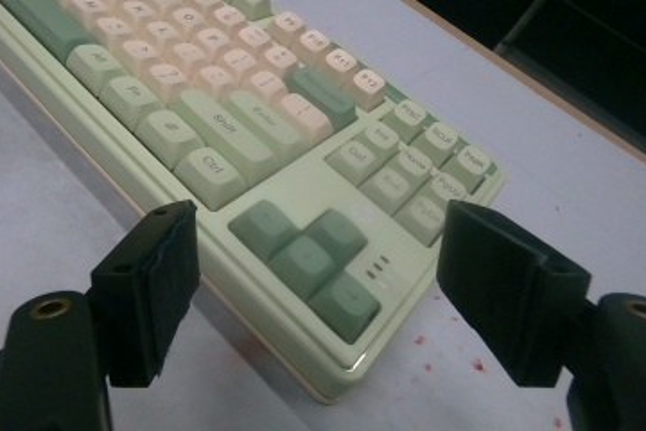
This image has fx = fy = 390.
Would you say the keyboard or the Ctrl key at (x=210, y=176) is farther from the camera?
The keyboard.
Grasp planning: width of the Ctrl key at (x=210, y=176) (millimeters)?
23 millimetres.
